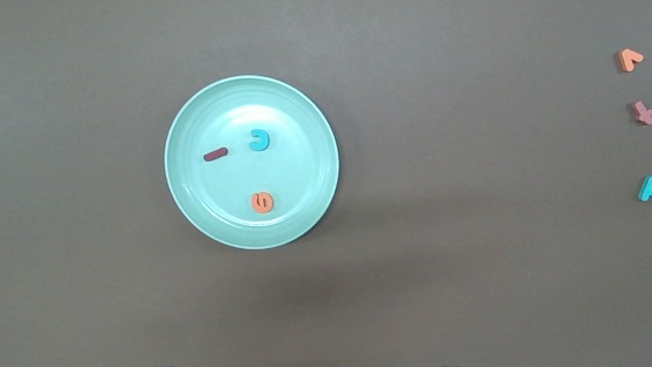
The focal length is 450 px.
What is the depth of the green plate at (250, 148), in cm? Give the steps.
Physical size ≈ 19.7 cm
Opposite edges: (165, 162), (338, 162)
Size in pixels = 338 - 165 = 173 px
Depth = focal length × physical size / size in pixels = 450 × 19.7 / 173 = 51.2 cm
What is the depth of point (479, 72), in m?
0.52
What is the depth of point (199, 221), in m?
0.53
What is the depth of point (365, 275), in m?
0.56
